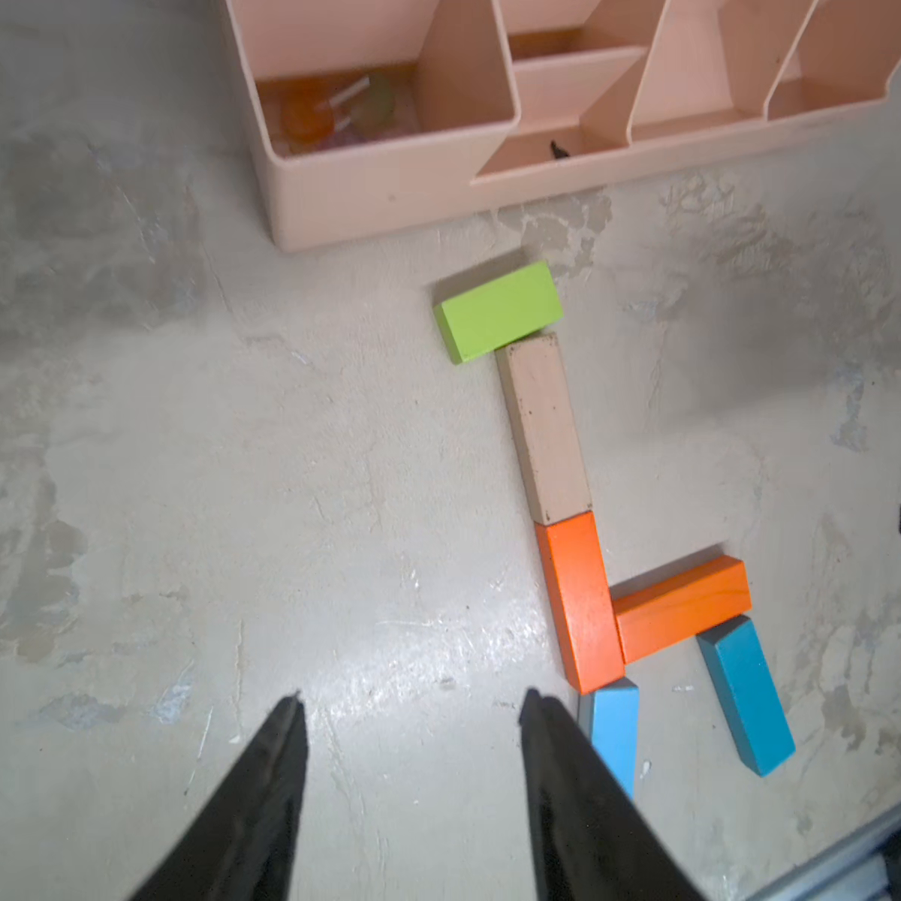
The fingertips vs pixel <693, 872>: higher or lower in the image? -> higher
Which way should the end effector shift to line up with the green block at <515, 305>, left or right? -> right
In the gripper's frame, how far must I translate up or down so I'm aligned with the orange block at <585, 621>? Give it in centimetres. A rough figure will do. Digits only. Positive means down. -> 12
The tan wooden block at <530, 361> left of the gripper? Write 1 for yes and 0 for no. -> 0
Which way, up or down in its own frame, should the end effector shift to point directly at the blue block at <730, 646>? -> down
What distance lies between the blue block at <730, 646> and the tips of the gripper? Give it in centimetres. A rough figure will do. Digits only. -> 28
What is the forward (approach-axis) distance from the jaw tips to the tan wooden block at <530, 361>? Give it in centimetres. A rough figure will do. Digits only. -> 18
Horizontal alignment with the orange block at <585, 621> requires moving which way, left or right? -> right
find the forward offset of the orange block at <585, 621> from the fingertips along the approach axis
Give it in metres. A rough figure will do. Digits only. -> 0.14
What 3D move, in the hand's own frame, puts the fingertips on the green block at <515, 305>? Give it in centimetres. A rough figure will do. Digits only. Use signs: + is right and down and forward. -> [4, -3, 19]
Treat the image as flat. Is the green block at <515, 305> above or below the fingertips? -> above
